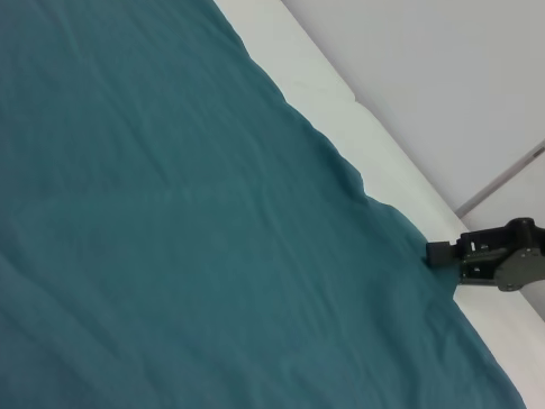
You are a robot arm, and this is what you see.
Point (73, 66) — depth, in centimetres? ~39.6 centimetres
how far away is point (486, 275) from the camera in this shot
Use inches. ~23.2 inches
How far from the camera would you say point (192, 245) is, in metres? ~0.358 metres
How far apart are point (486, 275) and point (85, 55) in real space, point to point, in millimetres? ~375 millimetres
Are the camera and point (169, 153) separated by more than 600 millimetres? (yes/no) No
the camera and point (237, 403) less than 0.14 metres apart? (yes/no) No
